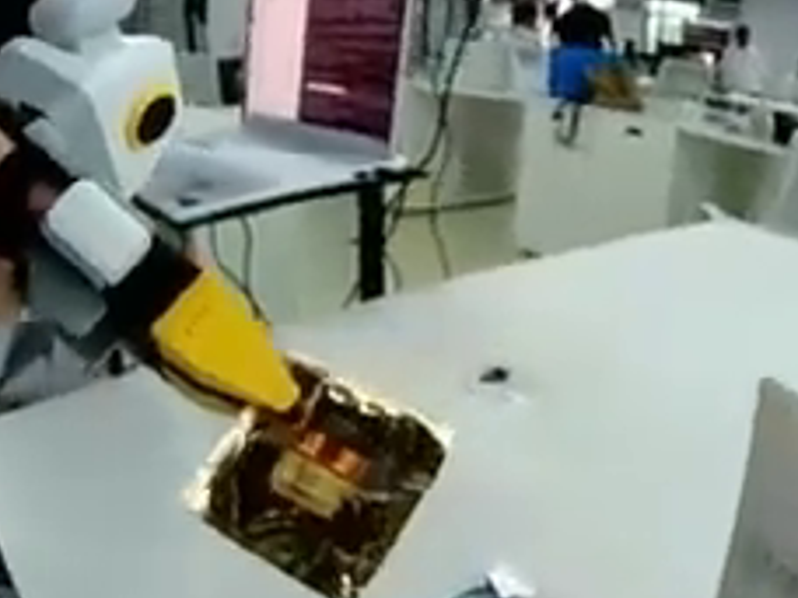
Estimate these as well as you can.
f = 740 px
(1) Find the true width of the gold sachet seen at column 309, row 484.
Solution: 6.3 cm.
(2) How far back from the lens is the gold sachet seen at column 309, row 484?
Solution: 22.4 cm.
